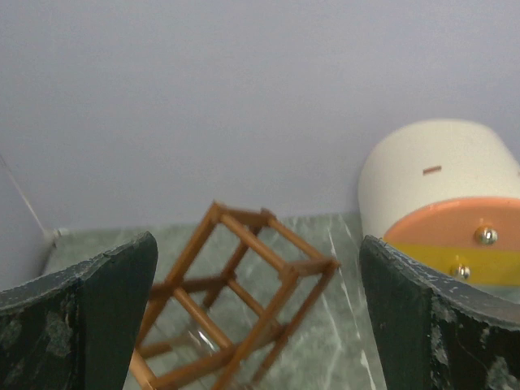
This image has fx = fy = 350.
The gap between the jaw tips and the wine rack at (305, 265) is about 21.9 cm.
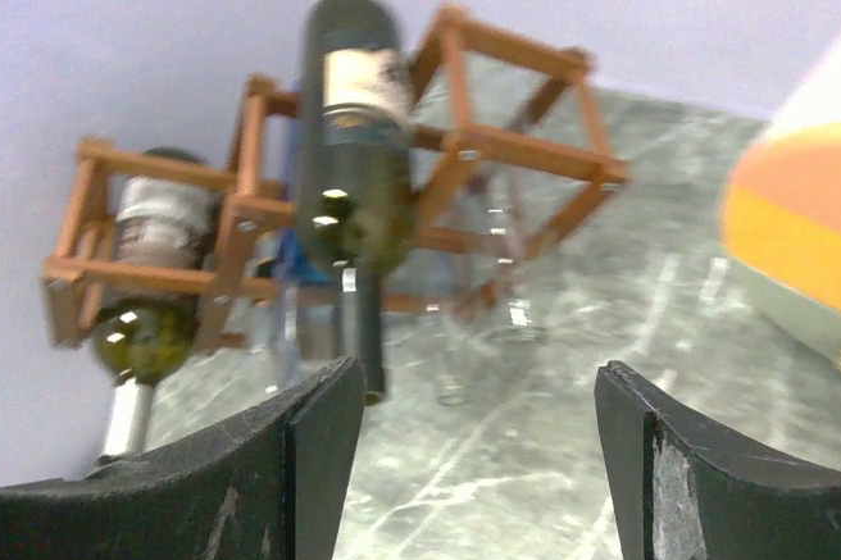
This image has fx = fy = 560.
The gap between the jaw tips and the pale label at (366, 80) is about 27.3 cm.
